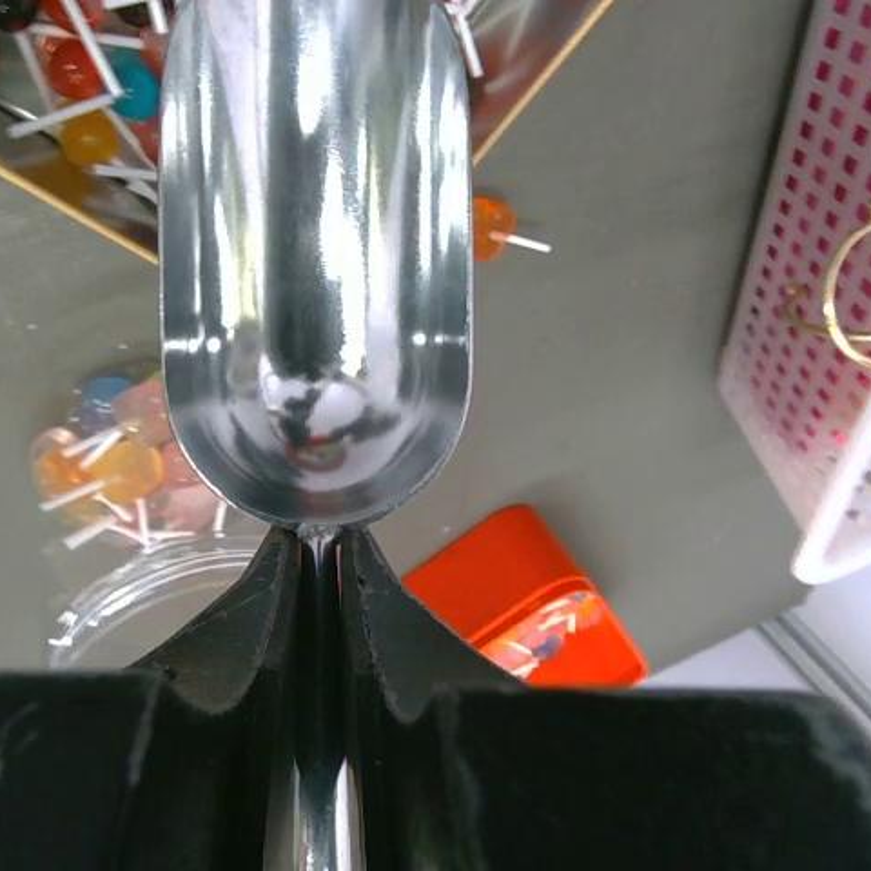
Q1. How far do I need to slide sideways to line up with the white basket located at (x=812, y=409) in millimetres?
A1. right 196 mm

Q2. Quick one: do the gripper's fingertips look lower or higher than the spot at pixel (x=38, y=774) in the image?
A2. higher

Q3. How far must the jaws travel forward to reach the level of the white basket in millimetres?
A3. approximately 115 mm

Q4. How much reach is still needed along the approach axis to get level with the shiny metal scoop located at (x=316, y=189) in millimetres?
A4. approximately 24 mm

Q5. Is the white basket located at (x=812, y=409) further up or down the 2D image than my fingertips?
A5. up

